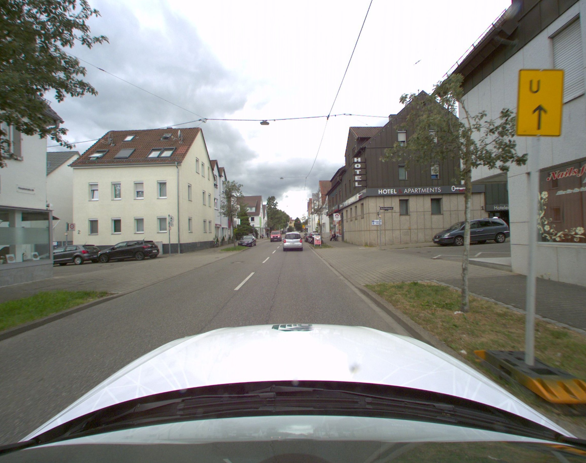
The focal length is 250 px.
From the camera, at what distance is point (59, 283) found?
335 inches

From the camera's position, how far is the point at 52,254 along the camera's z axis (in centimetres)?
944

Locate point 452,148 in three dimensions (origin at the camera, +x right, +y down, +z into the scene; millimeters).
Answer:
(2865, -1467, 4473)

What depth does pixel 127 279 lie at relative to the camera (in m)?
9.27

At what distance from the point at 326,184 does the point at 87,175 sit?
41778 millimetres

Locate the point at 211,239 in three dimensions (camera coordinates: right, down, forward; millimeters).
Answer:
(-9236, 888, 27881)

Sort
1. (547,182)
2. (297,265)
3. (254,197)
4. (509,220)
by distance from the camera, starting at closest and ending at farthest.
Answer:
(547,182) < (509,220) < (297,265) < (254,197)

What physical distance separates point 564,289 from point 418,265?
176 inches

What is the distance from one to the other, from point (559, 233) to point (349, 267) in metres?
6.16

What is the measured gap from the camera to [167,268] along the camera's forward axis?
39.4ft

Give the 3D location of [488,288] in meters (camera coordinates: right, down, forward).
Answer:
(4.57, 1.32, 5.85)

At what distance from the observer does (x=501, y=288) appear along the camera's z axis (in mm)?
5802

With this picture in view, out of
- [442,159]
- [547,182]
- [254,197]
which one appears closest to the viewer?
[442,159]

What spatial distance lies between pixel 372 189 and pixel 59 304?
19.6 meters

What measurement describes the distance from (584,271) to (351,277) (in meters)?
5.29

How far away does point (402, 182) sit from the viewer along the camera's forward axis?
67.6 feet

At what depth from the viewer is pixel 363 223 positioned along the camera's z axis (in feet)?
73.1

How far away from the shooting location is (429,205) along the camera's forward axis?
2067 cm

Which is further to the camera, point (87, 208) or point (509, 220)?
point (87, 208)

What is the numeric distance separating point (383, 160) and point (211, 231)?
84.4 feet

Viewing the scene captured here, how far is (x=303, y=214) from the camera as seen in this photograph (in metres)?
58.8

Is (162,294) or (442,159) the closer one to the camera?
(442,159)
